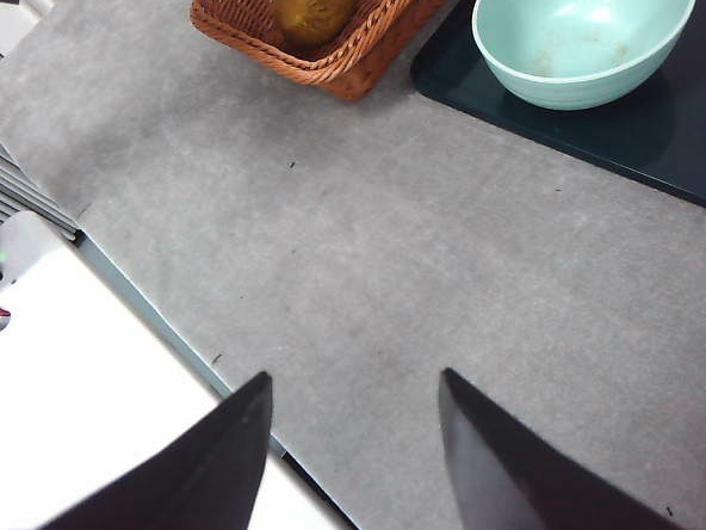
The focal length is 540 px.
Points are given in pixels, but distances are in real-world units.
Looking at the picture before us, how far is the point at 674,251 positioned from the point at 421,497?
0.190 m

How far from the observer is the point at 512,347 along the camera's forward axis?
0.992 ft

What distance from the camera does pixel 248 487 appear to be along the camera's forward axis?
104mm

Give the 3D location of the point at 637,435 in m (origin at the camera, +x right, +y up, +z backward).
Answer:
(0.138, -0.083, -0.264)

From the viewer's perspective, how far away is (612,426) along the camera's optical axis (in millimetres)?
269

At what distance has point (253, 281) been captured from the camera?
38.7 cm

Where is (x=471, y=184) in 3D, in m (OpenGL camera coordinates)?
(0.078, 0.053, -0.355)

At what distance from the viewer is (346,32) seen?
447mm

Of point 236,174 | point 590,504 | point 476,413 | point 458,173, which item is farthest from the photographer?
point 236,174

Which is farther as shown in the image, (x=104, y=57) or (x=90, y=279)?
(x=104, y=57)

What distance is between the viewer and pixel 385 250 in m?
0.358

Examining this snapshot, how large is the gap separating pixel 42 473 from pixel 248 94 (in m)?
0.336

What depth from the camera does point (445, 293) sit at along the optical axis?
0.330 metres

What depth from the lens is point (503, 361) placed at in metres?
0.301

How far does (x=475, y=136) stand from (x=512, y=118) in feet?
0.086

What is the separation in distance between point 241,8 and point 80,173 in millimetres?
217

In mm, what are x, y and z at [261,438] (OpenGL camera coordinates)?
(-19, -35, -110)

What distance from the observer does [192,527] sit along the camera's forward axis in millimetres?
78

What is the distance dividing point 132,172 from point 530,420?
392mm

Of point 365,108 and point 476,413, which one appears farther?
point 365,108

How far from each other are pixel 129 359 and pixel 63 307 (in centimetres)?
9.4

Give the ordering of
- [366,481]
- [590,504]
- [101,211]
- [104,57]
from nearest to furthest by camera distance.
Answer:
[590,504] < [366,481] < [101,211] < [104,57]

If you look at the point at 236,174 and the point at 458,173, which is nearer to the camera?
the point at 458,173
